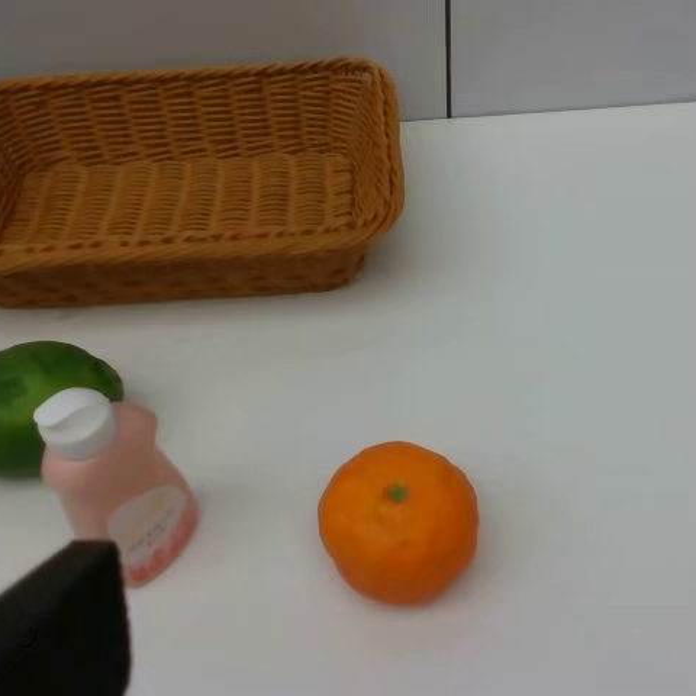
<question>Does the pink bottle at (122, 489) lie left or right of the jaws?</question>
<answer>left</answer>
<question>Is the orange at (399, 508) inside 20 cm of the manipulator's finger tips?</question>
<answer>No</answer>
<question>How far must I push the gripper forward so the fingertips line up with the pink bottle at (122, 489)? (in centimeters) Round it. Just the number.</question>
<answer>23</answer>
